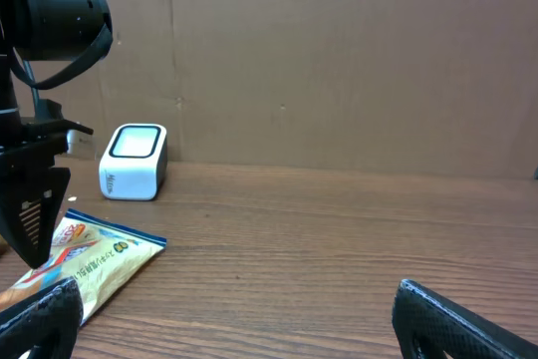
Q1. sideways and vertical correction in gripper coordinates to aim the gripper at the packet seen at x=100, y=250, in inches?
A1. left by 5.6 and down by 5.3

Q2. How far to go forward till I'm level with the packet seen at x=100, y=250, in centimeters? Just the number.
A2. 19.9

